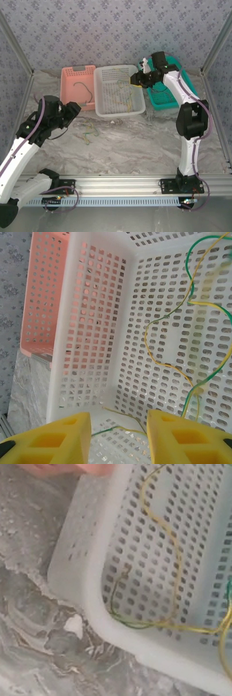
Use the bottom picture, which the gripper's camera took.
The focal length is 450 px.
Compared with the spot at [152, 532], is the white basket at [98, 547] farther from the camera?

no

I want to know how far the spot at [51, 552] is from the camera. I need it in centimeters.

approx. 37.1cm

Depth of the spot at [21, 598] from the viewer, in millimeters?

approx. 352mm

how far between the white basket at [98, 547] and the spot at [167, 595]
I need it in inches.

approx. 7.7in

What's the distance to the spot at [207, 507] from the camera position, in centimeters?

approx. 50.4cm

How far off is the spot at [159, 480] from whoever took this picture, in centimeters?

approx. 45.0cm

